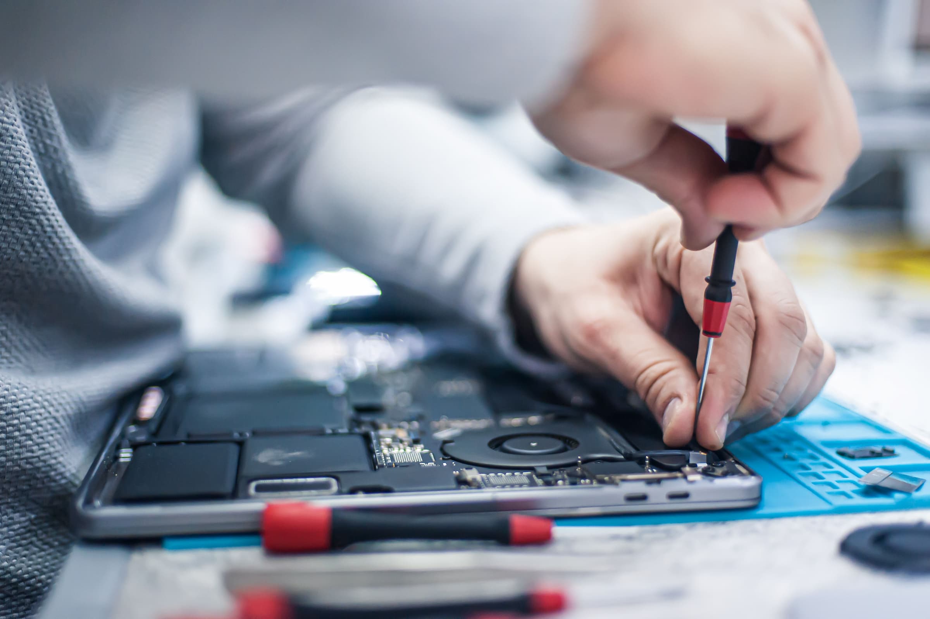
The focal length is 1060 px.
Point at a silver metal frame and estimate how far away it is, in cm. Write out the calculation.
Pixel: (396, 504)
Opposite edges: (71, 508), (759, 494)
Size in the image = sqrt((759 - 71)^2 + (508 - 494)^2) = 688 px
Actual size: about 22.0 cm
Distance from the camera = focal length * actual size / size in the image = 1060 * 22.0 / 688 = 33.9 cm
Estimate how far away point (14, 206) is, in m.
0.388
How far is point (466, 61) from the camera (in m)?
0.288
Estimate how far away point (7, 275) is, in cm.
39.8
